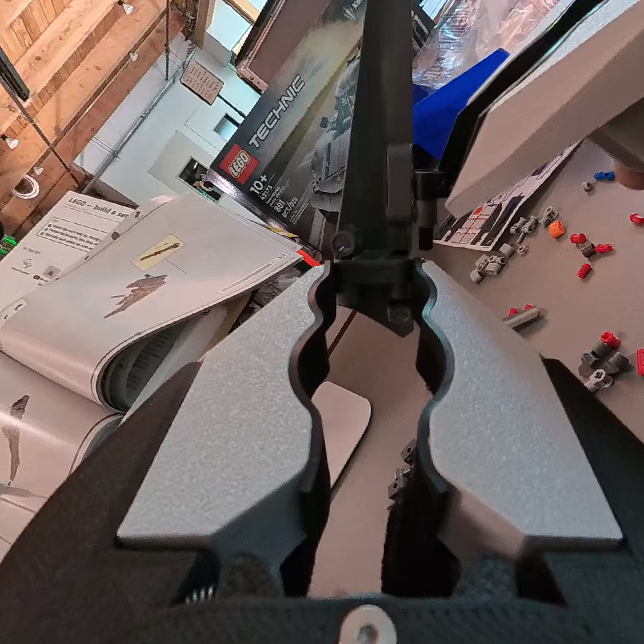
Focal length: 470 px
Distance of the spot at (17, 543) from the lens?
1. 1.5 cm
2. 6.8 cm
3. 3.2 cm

2

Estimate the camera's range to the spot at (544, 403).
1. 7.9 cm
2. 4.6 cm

1

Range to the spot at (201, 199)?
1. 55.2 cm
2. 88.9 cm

1

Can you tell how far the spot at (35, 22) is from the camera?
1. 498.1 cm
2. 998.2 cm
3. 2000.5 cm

1

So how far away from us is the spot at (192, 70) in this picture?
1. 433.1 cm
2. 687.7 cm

1

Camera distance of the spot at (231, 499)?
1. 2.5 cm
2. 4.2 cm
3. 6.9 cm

3

